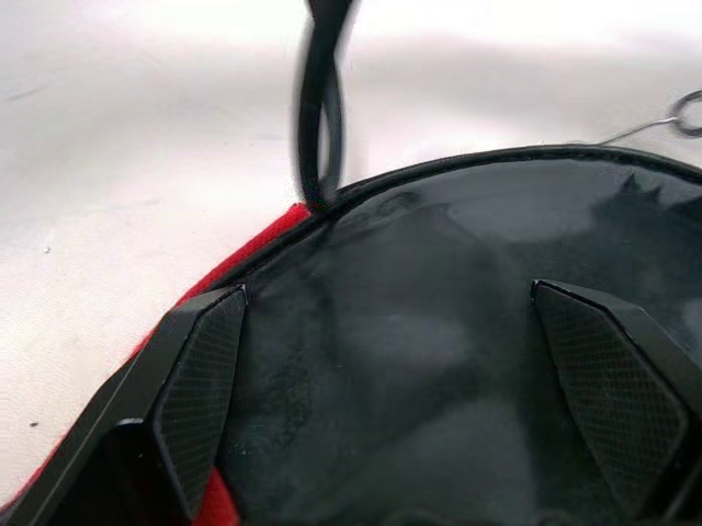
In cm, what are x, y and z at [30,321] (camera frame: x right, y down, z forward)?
(-8.3, 1.5, 11.2)

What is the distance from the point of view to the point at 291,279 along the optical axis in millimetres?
104

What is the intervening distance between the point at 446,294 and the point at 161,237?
86 mm

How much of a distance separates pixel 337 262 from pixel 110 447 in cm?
6.5

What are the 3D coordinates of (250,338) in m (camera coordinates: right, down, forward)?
(-0.021, 0.017, 0.095)

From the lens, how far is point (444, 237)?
114mm

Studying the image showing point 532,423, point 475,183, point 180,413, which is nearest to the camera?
point 180,413

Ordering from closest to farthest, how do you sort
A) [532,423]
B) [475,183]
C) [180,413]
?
[180,413] < [532,423] < [475,183]

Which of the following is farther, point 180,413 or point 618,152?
point 618,152

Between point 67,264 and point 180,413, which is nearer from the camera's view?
point 180,413

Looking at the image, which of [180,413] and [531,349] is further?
[531,349]

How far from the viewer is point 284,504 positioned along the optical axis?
7.7cm

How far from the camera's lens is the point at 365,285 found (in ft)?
0.35

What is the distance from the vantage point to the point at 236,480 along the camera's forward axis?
0.257 ft

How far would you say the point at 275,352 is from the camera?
94 millimetres

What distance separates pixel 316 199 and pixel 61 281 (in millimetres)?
76

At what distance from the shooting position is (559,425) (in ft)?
0.29

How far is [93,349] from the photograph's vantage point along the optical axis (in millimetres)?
107

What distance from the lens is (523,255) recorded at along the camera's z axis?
112 millimetres

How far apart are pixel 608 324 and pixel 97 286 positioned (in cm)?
12.3

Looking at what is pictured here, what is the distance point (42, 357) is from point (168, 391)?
6.6cm

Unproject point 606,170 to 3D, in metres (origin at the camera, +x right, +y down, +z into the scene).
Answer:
(0.077, -0.027, 0.127)

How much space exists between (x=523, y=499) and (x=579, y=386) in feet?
0.08
